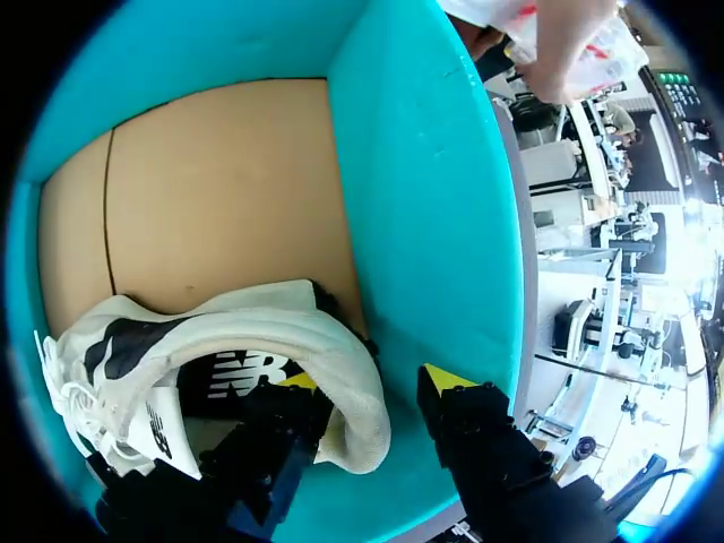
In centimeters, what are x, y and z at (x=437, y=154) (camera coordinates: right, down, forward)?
(2.4, -5.1, 8.6)

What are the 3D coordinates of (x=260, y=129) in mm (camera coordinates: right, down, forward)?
(-90, -114, 141)

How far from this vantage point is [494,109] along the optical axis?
0.275m

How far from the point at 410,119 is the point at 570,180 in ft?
4.520

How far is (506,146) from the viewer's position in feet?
0.937

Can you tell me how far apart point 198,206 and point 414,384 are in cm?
19.4

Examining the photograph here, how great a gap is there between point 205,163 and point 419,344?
0.194m

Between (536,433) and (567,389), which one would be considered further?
(567,389)

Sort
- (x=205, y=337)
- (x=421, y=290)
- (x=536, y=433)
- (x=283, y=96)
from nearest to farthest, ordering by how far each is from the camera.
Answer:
1. (x=205, y=337)
2. (x=421, y=290)
3. (x=283, y=96)
4. (x=536, y=433)

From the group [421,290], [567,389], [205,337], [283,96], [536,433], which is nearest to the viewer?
[205,337]

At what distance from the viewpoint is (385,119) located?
4.24 inches

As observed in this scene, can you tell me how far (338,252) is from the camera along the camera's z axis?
182 millimetres

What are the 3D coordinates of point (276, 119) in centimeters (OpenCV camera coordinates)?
(-8.0, -12.5, 14.5)

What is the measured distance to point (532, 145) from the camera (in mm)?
1622

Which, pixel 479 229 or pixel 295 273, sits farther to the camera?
pixel 295 273

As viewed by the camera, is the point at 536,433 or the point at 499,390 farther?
the point at 536,433

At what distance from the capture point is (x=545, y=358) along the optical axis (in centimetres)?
106.2

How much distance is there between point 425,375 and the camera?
0.340 feet

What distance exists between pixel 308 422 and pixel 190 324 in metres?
0.057

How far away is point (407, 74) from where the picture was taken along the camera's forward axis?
8.1 centimetres

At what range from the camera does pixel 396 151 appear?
0.355 ft

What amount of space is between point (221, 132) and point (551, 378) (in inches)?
135.02

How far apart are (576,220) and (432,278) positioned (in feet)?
6.224
